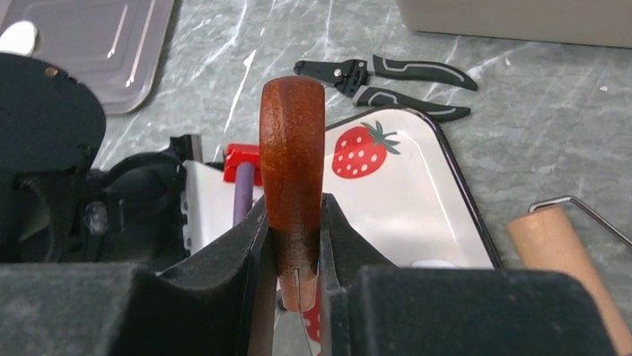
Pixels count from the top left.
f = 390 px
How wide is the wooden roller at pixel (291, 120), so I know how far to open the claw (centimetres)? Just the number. 1.4
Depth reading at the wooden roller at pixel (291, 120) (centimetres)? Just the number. 8.3
